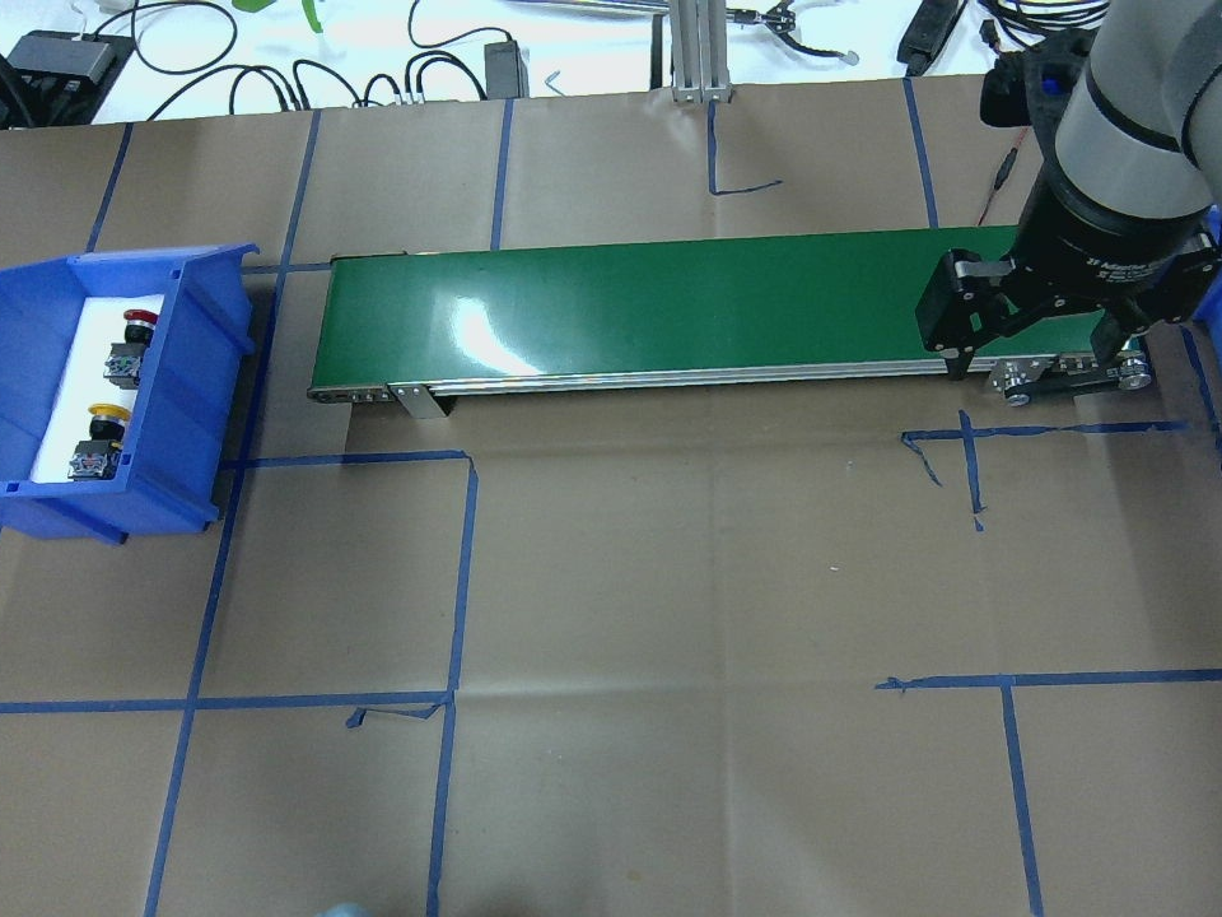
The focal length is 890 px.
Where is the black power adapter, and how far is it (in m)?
(507, 73), 1.208 m
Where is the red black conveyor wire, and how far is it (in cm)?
(999, 178), 99.6 cm
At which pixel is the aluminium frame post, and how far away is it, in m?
(699, 46), 0.995 m
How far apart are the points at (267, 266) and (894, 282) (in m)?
0.691
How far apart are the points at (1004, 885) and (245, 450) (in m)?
0.816
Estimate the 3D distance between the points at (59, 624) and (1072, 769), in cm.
93.0
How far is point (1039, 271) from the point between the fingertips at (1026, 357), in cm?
12.3
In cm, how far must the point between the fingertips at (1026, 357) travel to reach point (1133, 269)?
14.5
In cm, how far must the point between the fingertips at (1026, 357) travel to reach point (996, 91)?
17.0
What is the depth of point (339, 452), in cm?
90.6
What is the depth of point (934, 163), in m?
1.009
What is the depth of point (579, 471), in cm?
87.8
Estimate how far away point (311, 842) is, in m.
0.750
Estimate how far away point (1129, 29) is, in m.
0.323
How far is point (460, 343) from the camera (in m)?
0.868
